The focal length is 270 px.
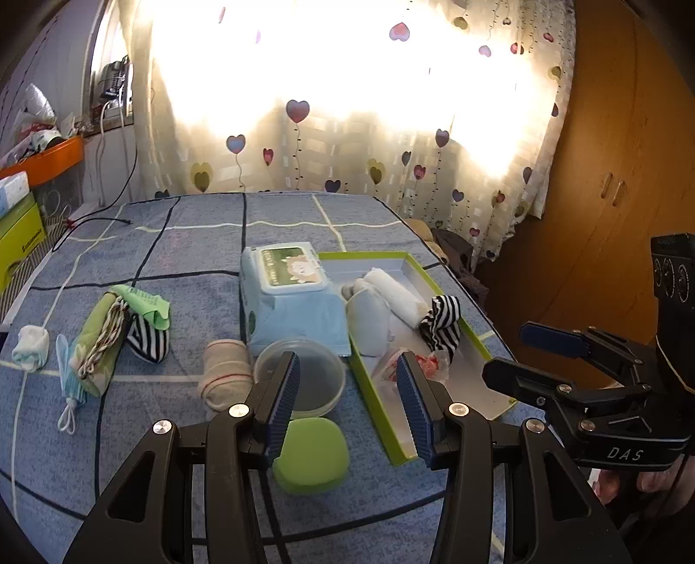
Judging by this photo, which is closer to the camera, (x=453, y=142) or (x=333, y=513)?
(x=333, y=513)

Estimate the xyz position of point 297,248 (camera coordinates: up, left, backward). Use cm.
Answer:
(5.1, 5.7, -31.2)

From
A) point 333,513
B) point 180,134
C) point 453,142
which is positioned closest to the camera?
point 333,513

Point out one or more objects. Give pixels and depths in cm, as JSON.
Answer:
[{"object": "bed", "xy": [182, 242], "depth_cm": 38.4}, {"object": "beige sock", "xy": [226, 380], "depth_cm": 18.8}]

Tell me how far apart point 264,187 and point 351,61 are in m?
0.415

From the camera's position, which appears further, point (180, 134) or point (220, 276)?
point (180, 134)

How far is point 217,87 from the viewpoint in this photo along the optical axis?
0.429 meters

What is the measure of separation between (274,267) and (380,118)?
0.591 metres

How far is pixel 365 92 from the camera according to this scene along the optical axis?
0.561m

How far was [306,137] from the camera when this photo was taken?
0.608 m

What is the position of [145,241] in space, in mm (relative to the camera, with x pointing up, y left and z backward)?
(86, 348, -363)

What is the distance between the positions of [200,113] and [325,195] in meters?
0.375

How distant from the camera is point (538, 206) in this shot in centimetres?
78.1

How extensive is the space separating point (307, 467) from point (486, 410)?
214mm

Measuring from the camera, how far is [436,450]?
6.5 centimetres

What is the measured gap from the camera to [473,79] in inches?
23.19

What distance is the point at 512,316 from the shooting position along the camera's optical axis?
0.954 meters

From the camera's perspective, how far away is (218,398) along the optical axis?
176mm
